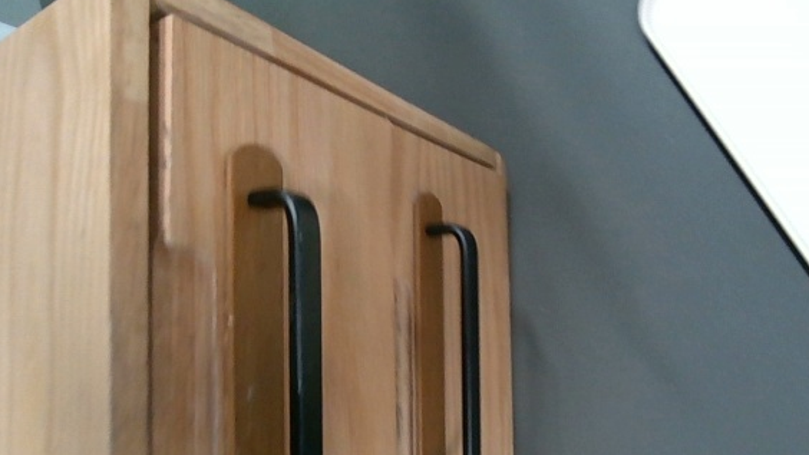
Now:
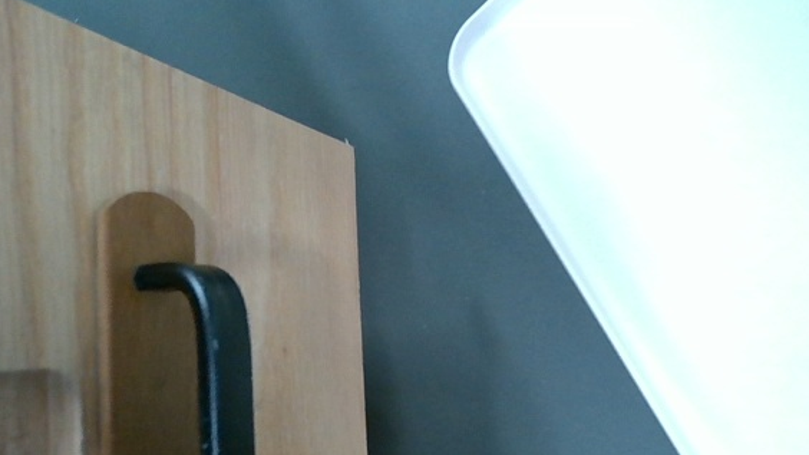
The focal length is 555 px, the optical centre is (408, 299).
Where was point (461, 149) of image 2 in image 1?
[655, 97]
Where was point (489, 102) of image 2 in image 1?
[690, 49]
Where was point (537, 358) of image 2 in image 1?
[737, 305]
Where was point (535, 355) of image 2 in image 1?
[736, 303]
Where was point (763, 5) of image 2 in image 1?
out of view
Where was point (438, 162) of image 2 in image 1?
[627, 111]
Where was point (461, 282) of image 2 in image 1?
[651, 230]
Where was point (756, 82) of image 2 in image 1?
out of view
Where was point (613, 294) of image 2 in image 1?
out of view
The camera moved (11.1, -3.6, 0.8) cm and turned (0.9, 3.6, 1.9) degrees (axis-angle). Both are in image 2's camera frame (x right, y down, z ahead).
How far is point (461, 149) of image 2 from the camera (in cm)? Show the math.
Match in image 1: (655, 97)
Lens distortion: small
With the camera's turn undone = (655, 97) rotated by (-0.9, -3.6, -1.9) degrees = (607, 104)
Shift in x = 607 - 461 = 146 px
Pixels from centre = 607 - 408 = 199 px
Depth = (focal length * move right - pixels from centre * move ahead) / shift = (555 * 11.1 - 199 * 0.8) / 146 = (6160.5 - 159.2) / 146 = 6001.3 / 146 = 41.1 cm
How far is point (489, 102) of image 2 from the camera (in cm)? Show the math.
Match in image 1: (690, 49)
Lens distortion: small
With the camera's turn undone = (690, 49) rotated by (-0.9, -3.6, -1.9) degrees = (638, 58)
Shift in x = 638 - 489 = 149 px
Pixels from centre = 638 - 408 = 230 px
Depth = (focal length * move right - pixels from centre * move ahead) / shift = (555 * 11.1 - 230 * 0.8) / 149 = (6160.5 - 184) / 149 = 5976.5 / 149 = 40.1 cm
